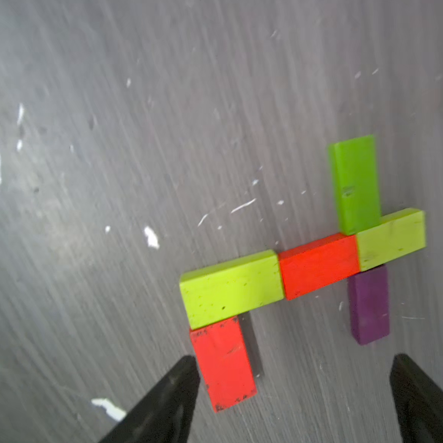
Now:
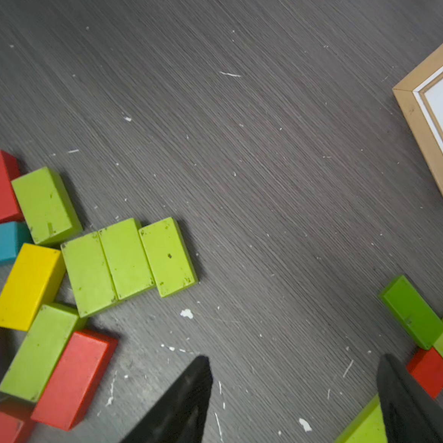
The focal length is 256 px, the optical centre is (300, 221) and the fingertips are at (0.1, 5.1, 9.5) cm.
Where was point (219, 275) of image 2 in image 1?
out of view
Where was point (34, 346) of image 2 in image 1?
out of view
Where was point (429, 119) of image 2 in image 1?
out of view
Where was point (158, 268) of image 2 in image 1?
out of view
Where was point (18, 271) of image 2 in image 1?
out of view
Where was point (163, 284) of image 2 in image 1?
out of view
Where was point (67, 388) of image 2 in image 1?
out of view
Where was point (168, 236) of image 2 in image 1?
out of view
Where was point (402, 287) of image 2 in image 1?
[362, 147]
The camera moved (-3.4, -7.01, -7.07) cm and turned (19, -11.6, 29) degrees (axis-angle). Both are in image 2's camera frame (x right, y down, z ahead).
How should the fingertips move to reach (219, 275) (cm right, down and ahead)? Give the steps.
In image 1: out of view, so can't triangulate
Estimated depth ≈ 23.3 cm
Right of the camera ≈ -7.4 cm
Down from the camera ≈ 4.6 cm
From the fingertips = (right, down, depth) − fingertips = (-7.4, 4.6, 23.3) − (0.1, 5.1, 9.5) = (-7.5, -0.5, 13.8) cm
Would the fingertips close on that exact spot? no
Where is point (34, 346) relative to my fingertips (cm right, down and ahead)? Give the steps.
In image 1: out of view, so can't triangulate
Estimated depth ≈ 19.3 cm
Right of the camera ≈ -20.2 cm
Down from the camera ≈ 8.9 cm
From the fingertips = (right, down, depth) − fingertips = (-20.2, 8.9, 19.3) − (0.1, 5.1, 9.5) = (-20.3, 3.8, 9.8) cm
Would the fingertips close on that exact spot? no
